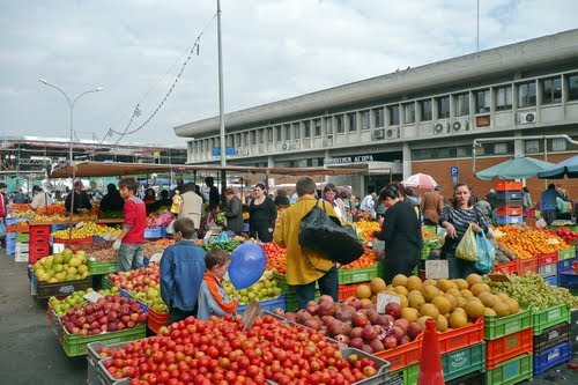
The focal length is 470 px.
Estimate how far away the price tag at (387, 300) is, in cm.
461.7
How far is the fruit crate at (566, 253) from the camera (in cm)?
865.6
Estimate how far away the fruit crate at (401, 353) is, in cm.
385.9
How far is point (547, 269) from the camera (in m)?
8.16
